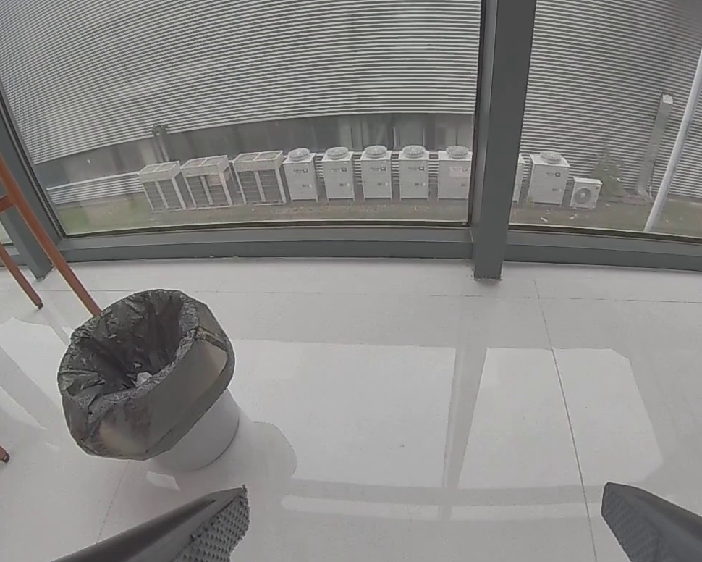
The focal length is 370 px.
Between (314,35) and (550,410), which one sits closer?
(550,410)

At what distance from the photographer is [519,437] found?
0.522m

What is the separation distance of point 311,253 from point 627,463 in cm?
83.0

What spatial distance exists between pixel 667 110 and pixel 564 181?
29.8 centimetres

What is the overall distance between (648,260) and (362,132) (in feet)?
2.544

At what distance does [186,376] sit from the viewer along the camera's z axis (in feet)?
1.550

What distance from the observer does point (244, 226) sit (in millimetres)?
1057

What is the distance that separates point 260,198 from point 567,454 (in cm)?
91.2

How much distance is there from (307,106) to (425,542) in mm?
859

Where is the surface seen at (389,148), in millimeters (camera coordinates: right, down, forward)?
(82, -302, 840)

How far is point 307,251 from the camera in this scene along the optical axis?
3.201 feet

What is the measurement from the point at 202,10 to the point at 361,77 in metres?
0.385

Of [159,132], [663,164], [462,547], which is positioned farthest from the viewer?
[159,132]

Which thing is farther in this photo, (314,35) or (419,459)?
(314,35)

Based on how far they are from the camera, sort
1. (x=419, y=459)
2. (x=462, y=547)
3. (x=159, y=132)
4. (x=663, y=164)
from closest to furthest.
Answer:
(x=462, y=547)
(x=419, y=459)
(x=663, y=164)
(x=159, y=132)

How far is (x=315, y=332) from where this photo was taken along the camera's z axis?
2.547ft

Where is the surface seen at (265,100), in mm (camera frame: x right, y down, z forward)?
(-203, -408, 826)

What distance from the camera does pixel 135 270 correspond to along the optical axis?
107.2 centimetres

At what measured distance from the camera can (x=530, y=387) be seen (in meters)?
0.589

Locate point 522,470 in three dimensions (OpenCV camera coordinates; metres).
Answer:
(0.249, 0.285, 0.481)

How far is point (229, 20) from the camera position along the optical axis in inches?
28.55

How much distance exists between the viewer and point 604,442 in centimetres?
47.7

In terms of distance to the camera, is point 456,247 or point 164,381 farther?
point 456,247
